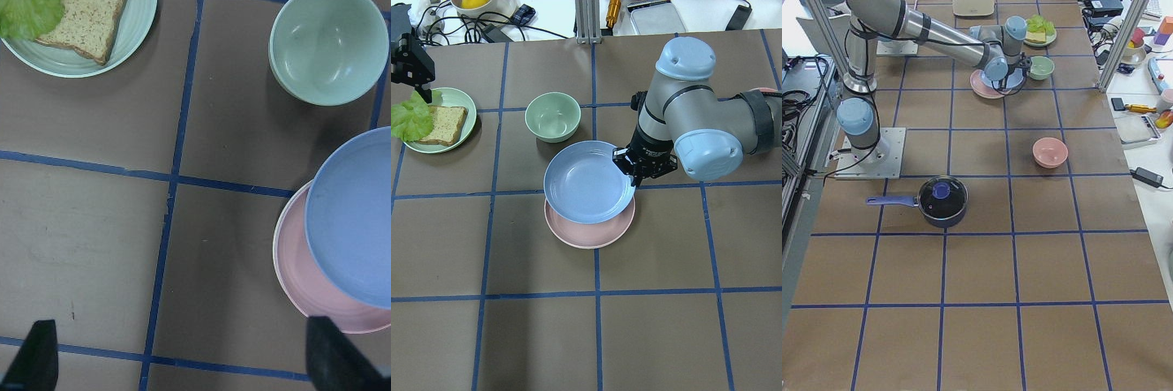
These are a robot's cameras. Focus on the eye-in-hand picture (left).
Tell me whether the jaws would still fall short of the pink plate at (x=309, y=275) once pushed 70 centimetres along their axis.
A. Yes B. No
B
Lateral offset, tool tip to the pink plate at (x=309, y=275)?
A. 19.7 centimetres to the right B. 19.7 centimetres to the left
A
